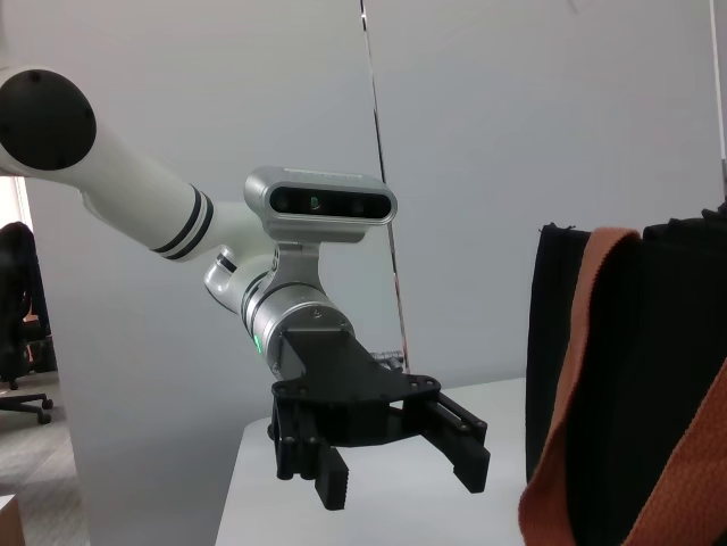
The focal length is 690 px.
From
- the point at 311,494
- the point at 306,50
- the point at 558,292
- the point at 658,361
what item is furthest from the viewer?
the point at 306,50

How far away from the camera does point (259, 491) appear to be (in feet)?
2.033

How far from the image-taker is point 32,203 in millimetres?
779

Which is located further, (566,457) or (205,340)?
(205,340)

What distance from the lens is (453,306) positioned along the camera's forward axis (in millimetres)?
842

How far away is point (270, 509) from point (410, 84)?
19.64 inches

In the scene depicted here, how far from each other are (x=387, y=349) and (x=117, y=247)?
0.337 metres

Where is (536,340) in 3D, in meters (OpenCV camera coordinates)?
(0.066, 0.026, 0.275)

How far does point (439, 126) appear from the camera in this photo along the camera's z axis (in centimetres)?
82.3

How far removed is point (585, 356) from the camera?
0.800 ft

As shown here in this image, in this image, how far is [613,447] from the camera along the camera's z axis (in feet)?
0.754

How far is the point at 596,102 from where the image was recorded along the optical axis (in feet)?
2.778

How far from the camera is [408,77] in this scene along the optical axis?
0.815 m

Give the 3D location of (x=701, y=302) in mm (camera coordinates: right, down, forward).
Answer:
(100, 8, 211)

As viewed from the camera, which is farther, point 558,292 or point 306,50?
point 306,50

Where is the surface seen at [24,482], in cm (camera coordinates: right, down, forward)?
(-113.0, 67.8, 226.2)

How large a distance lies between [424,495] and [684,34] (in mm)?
651

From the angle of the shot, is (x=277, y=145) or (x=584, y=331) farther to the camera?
(x=277, y=145)

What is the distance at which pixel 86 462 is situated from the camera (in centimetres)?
80.9

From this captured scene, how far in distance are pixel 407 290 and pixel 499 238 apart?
0.130 meters

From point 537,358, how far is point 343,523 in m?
0.324

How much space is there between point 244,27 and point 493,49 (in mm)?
292

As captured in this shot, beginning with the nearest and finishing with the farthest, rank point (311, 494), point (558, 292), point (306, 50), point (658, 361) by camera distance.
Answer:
point (658, 361)
point (558, 292)
point (311, 494)
point (306, 50)
